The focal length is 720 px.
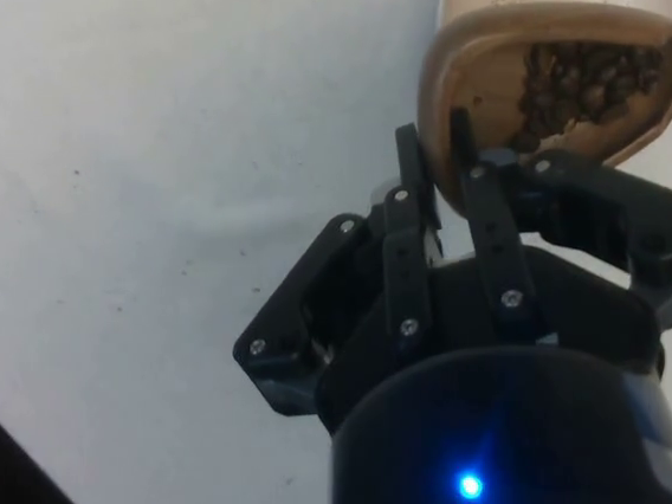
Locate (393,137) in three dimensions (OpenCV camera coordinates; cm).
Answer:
(3.4, -6.7, 42.0)

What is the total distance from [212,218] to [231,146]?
2.25 inches

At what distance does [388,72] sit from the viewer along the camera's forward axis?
0.397 metres

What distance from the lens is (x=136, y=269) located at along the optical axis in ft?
1.669

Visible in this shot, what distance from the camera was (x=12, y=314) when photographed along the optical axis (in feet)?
1.813

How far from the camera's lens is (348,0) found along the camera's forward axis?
377mm

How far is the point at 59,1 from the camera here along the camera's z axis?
400mm

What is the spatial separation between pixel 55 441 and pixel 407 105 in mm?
450

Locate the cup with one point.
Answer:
(559, 86)

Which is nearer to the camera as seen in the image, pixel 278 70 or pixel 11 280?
pixel 278 70

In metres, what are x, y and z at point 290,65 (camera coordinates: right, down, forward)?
(-0.025, -0.104, 0.403)

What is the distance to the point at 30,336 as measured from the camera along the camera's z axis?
1.856 feet

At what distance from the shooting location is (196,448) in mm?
624

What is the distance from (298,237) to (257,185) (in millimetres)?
46

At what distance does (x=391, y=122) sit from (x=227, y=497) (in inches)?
16.09

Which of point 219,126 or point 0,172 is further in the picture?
point 0,172

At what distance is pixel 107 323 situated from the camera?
0.546m

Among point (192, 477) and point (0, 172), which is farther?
point (192, 477)
